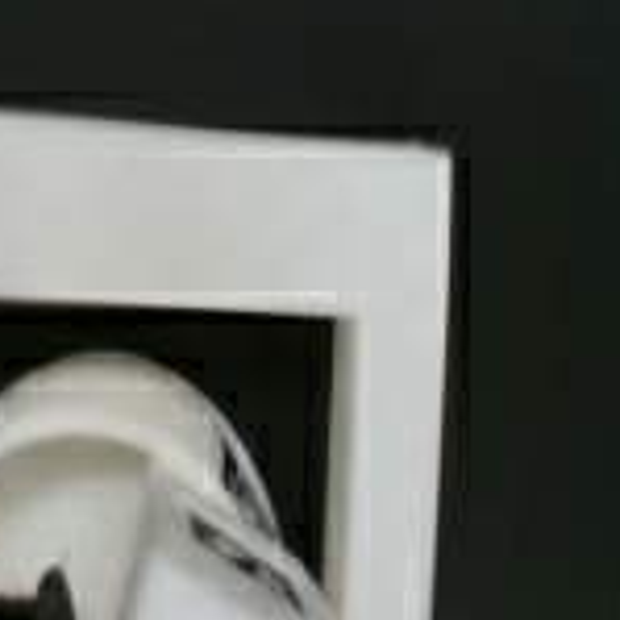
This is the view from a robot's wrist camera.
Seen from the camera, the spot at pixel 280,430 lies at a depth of 17.2 cm.
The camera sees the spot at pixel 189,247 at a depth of 13.9 cm.
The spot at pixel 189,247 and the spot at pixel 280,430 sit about 4.6 cm from each other.
